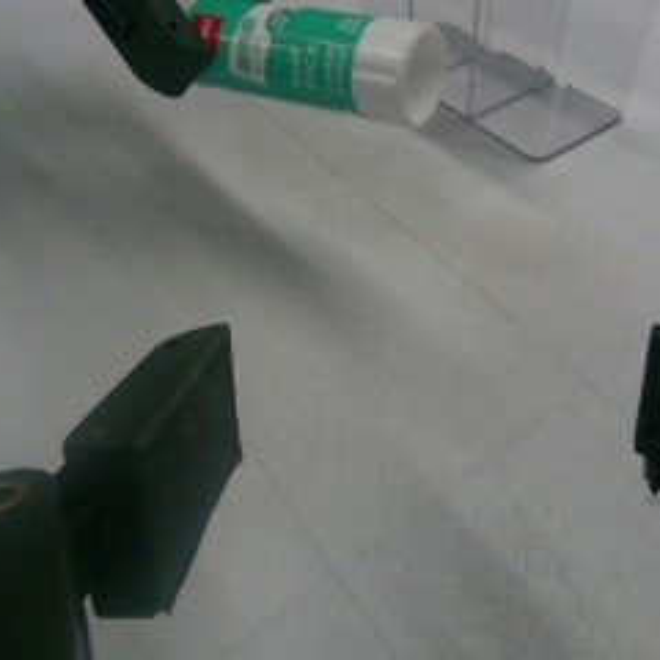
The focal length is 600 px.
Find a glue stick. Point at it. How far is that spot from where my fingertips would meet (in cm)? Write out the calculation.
Where the fingertips would meet: at (431, 364), depth ~ 11.2 cm
Glue stick: at (347, 61), depth ~ 15.7 cm
Ahead = object depth - fingertip depth = 15.7 - 11.2 = 4.5 cm
Right of the fingertips ~ -1.8 cm
Down from the fingertips ~ -7.7 cm
Total distance = sqrt(ahead**2 + right**2 + down**2) = sqrt(4.5**2 + (-1.8)**2 + (-7.7)**2) = 9.1 cm
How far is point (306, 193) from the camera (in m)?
0.24
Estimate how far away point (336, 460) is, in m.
0.17
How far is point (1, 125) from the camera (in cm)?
28.7
